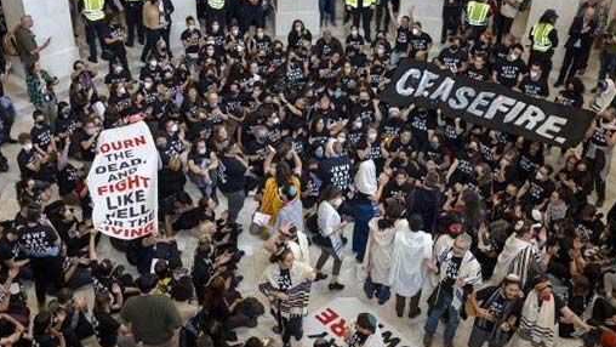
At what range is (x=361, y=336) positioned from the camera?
23.1 ft

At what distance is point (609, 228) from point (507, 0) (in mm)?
6953

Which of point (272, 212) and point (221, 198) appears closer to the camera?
point (272, 212)

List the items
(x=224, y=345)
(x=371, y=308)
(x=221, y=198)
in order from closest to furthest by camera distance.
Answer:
(x=224, y=345)
(x=371, y=308)
(x=221, y=198)

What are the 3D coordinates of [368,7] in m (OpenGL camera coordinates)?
(1.23, 3.39, -15.85)

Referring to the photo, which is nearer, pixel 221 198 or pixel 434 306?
pixel 434 306

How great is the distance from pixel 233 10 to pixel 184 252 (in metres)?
7.37

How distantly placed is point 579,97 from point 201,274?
636cm

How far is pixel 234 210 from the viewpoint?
10.5m

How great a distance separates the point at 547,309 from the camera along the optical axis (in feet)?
25.1

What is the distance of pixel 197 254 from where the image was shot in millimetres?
8338

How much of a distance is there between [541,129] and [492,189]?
1157mm

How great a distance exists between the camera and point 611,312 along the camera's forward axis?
841cm

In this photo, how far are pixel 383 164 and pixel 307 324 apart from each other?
2873 mm

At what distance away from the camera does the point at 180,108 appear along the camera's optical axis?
476 inches

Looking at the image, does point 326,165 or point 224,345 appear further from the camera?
point 326,165

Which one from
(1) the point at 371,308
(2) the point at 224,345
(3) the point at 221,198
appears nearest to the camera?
(2) the point at 224,345

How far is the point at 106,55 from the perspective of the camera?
1458cm

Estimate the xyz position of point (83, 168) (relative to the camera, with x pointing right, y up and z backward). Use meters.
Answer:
(-3.41, 0.08, -11.56)

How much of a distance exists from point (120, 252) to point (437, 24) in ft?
30.7

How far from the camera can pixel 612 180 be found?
480 inches

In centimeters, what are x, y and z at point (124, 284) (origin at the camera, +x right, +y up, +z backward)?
(-198, -119, -819)

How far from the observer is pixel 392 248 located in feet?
28.1
